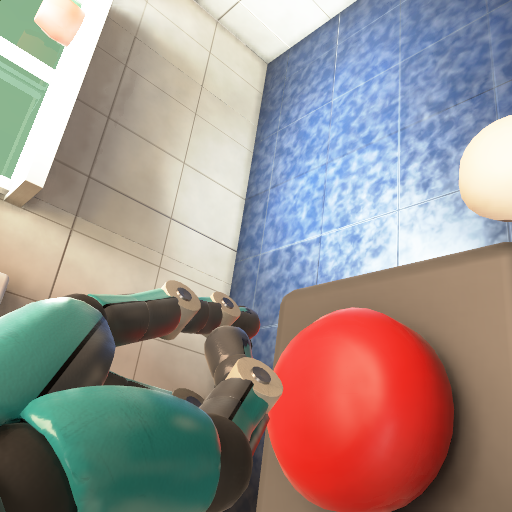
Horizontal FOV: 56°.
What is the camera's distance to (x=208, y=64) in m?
2.104

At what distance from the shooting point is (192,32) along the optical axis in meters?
2.078

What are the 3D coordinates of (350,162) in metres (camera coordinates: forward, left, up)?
(1.668, -0.330, 0.327)

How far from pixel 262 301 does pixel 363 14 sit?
4.083 ft

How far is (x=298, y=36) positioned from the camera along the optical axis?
223.0 cm

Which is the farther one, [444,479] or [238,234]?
[238,234]

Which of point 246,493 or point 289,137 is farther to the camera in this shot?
point 289,137

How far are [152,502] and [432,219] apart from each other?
4.504 ft

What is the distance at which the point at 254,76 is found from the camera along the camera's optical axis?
2.309 m

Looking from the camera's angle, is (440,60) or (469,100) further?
(440,60)

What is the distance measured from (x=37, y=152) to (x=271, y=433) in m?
1.319

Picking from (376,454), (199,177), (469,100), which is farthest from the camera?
(199,177)

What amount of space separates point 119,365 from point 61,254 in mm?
391

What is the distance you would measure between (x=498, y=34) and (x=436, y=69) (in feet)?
0.634

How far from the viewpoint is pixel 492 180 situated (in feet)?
0.512

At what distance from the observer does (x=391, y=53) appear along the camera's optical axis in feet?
5.670

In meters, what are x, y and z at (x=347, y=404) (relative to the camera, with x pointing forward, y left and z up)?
(0.148, -0.028, -0.046)

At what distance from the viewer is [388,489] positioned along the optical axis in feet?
0.458

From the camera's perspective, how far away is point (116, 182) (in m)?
1.652

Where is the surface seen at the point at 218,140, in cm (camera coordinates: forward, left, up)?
(204.2, 16.0, 49.4)

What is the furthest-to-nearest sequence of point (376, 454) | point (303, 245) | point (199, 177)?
point (199, 177) > point (303, 245) > point (376, 454)

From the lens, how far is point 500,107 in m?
1.304

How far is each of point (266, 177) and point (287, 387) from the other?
1.891 metres
